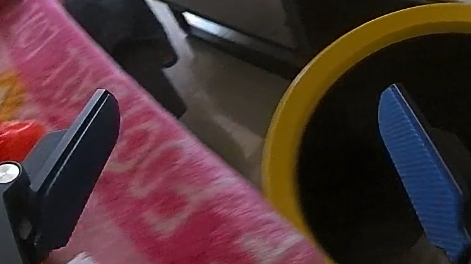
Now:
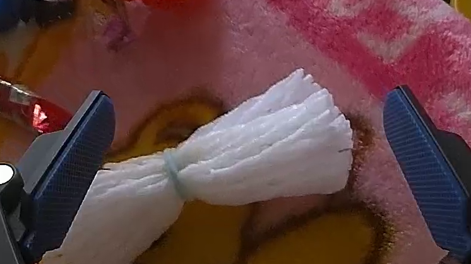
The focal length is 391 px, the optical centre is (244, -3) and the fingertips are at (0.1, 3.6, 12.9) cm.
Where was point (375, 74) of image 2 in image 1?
[154, 247]
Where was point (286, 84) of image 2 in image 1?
out of view
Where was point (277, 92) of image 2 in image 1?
out of view
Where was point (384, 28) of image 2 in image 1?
[166, 206]
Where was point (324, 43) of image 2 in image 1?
[122, 221]
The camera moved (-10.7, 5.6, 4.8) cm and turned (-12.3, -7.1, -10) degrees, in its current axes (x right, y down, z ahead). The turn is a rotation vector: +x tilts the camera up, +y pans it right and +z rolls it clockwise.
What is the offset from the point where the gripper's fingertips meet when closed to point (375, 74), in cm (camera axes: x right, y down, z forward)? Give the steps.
Match in image 1: (154, 247)
Lens distortion: too large to triangulate
Estimated depth ≈ 17.0 cm
Right of the camera ≈ 6.0 cm
Down from the camera ≈ 3.5 cm
Offset = (right, down, depth) − fingertips = (6.0, 3.5, 17.0) − (0.1, 3.6, 12.9) = (5.9, -0.1, 4.1) cm
Would the fingertips close on that exact spot? no
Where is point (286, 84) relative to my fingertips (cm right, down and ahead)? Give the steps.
Match in image 1: out of view, so can't triangulate
Estimated depth ≈ 14.4 cm
Right of the camera = (x − centre x) × depth / focal length = (286 − 244) × 14.4 / 391 = 1.5 cm
Down from the camera = (y − centre y) × depth / focal length = (84 − (-3)) × 14.4 / 391 = 3.2 cm
Offset = (right, down, depth) − fingertips = (1.5, 3.2, 14.4) − (0.1, 3.6, 12.9) = (1.4, -0.4, 1.5) cm
Would the fingertips close on that exact spot? no
